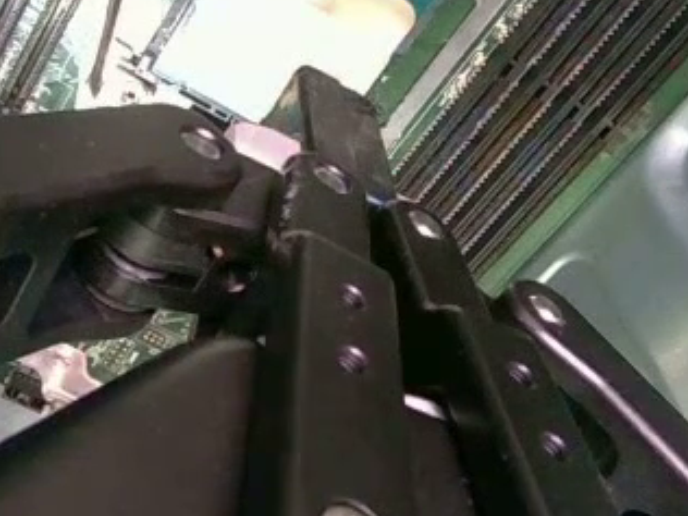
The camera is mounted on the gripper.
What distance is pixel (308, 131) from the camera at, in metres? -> 0.139 m
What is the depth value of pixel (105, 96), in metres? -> 0.201 m
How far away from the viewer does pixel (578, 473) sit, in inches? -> 3.4 in
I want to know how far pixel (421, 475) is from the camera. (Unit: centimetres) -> 8.7 cm
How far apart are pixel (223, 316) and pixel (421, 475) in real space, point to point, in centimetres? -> 3.8 cm
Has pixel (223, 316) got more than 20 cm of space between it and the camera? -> no
